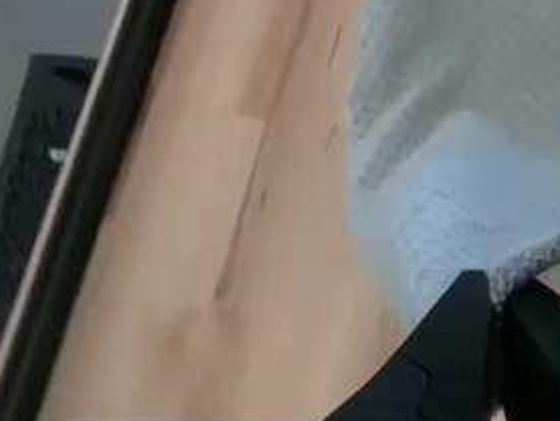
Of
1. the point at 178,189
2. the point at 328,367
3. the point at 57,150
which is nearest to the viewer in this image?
the point at 328,367

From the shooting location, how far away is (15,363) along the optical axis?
1.463 ft

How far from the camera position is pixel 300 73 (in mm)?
411

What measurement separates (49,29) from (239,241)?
149.4 cm

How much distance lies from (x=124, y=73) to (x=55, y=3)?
1420mm

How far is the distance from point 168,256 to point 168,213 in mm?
27

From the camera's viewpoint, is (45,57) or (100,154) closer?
(100,154)

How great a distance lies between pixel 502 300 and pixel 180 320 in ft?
1.124

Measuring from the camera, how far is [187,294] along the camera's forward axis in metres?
0.418

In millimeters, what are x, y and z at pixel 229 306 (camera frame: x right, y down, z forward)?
(-27, 56, 403)

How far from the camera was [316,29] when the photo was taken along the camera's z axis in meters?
0.412

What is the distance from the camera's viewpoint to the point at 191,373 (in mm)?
406

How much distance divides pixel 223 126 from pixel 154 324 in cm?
12.8

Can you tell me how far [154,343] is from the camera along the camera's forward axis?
0.422 metres

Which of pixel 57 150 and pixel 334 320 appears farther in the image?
pixel 57 150

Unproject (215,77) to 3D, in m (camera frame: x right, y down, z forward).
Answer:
(-0.039, -0.086, 0.438)

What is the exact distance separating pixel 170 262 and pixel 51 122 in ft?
1.664

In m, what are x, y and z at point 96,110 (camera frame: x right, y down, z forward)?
(-0.115, -0.065, 0.457)

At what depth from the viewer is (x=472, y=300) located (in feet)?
0.289

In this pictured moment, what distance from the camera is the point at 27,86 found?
0.905 meters

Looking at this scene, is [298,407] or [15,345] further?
[15,345]

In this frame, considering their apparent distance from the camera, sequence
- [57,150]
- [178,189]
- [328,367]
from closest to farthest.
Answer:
[328,367] < [178,189] < [57,150]

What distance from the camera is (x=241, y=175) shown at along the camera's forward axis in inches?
16.38
